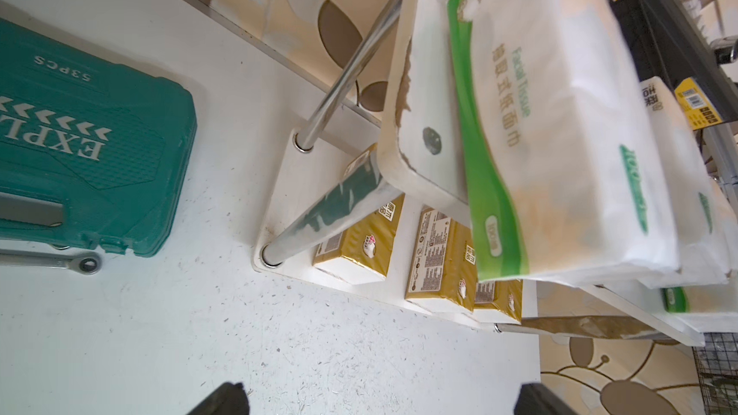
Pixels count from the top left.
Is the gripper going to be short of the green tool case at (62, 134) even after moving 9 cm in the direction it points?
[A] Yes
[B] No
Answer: A
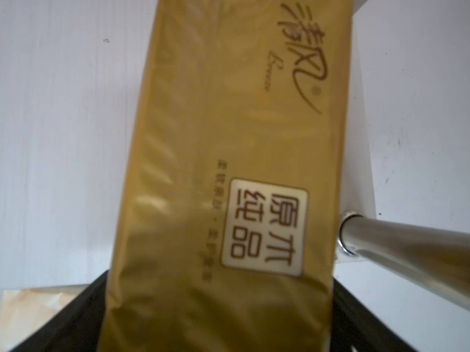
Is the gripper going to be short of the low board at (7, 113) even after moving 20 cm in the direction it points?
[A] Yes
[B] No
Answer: B
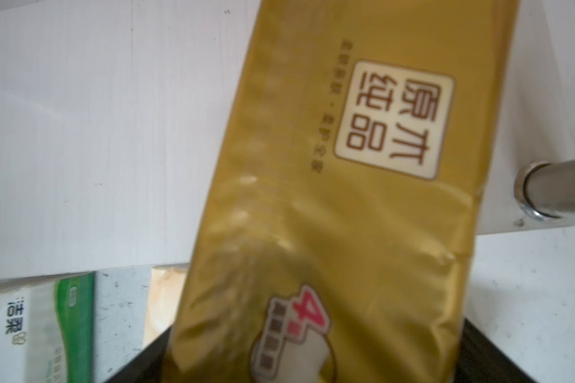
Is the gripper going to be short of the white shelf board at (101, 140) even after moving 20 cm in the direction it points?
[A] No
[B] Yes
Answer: A
